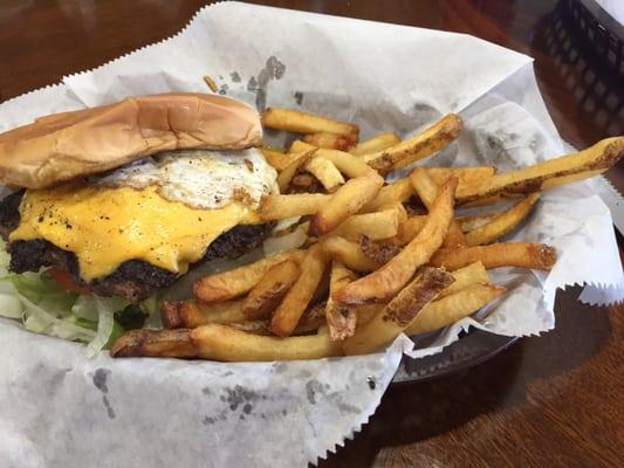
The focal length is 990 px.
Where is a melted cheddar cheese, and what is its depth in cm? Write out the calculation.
Position in the image: (124, 226)
Endpoints: (21, 221), (258, 221)
Size in the image = 258 − 21 = 237 px
True size ≈ 9.4 cm
Distance = focal length × true size / size in the image = 990 × 9.4 / 237 = 39.3 cm
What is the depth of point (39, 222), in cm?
40.0
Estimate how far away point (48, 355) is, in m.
0.383
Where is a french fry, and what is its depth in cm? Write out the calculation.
Position in the image: (223, 344)
Endpoints: (115, 342), (340, 349)
Size in the image = √((340 − 115)² + (349 − 342)²) = 225 px
True size ≈ 8.3 cm
Distance = focal length × true size / size in the image = 990 × 8.3 / 225 = 36.5 cm
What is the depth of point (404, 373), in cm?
37.1
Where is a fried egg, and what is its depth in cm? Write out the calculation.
Position in the image: (198, 177)
Endpoints: (93, 177), (275, 179)
Size in the image = √((275 − 93)² + (179 − 177)²) = 182 px
True size ≈ 7.6 cm
Distance = focal length × true size / size in the image = 990 × 7.6 / 182 = 41.3 cm
